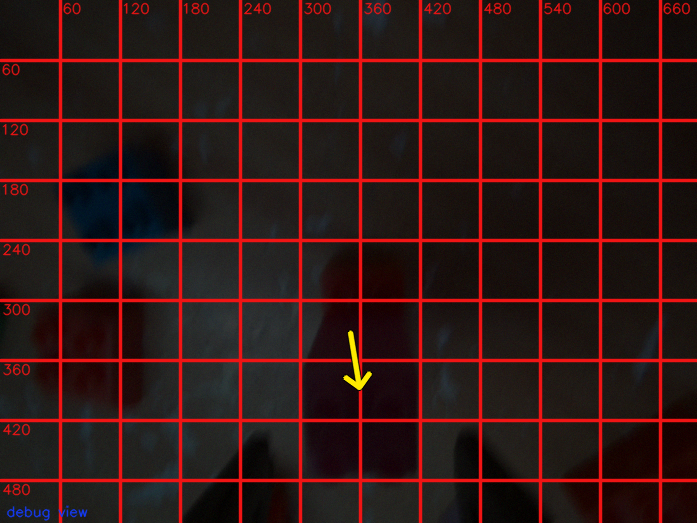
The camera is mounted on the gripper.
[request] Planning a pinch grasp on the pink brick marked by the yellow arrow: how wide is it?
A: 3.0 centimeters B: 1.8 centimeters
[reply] A
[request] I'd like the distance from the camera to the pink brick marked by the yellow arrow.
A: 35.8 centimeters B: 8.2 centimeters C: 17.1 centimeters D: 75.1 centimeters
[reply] B
